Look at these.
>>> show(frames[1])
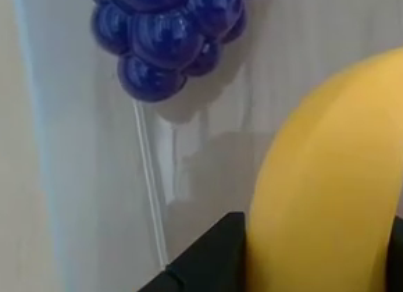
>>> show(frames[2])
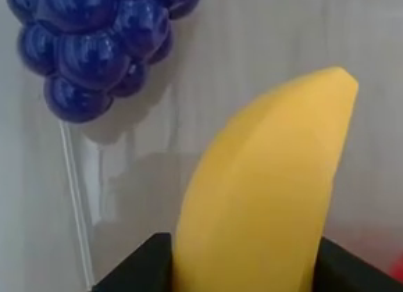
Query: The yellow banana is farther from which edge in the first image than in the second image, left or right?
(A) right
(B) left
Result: B
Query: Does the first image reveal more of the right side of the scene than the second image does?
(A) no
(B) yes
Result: A
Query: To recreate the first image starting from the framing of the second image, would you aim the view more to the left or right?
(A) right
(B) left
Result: B
